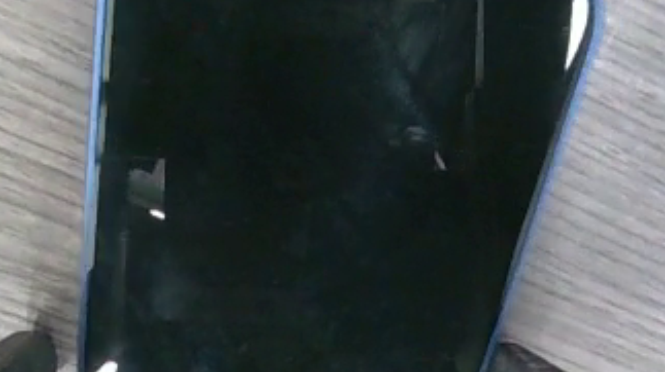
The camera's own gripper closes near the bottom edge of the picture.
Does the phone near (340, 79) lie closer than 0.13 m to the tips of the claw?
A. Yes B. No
A
